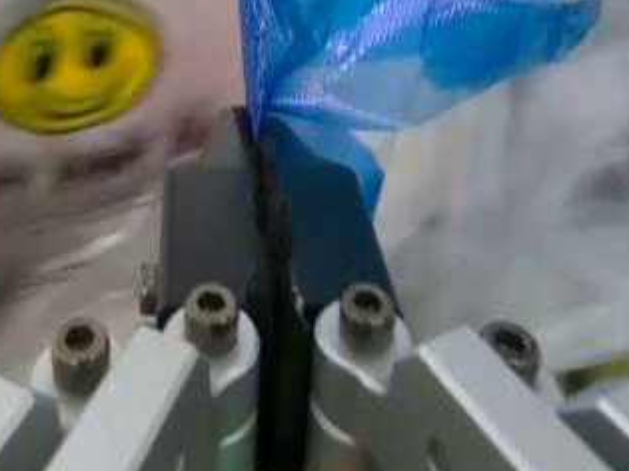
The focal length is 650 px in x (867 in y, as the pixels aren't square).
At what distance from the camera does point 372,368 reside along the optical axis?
94 millimetres

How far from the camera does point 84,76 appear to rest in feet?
1.260

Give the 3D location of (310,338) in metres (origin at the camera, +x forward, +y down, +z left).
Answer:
(0.099, 0.011, 0.001)

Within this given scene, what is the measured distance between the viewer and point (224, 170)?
124 millimetres

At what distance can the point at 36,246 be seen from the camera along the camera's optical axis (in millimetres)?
419

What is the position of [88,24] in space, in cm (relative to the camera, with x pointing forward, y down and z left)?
(37.3, -9.6, 13.6)

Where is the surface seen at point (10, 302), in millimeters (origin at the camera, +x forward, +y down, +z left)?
(428, 36, 209)

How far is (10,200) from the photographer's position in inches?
15.57

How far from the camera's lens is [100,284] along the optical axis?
455 millimetres

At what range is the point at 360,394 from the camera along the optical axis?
3.70 inches

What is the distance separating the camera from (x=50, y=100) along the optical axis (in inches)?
14.97

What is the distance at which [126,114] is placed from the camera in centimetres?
40.4
